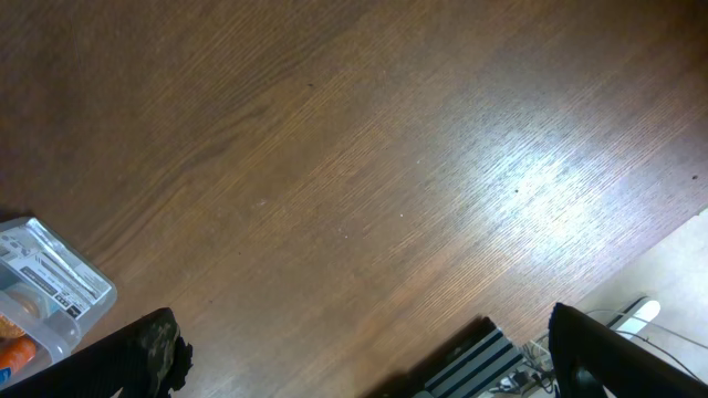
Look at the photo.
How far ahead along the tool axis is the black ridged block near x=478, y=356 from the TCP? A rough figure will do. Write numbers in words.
twenty-one centimetres
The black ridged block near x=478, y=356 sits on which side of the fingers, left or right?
right
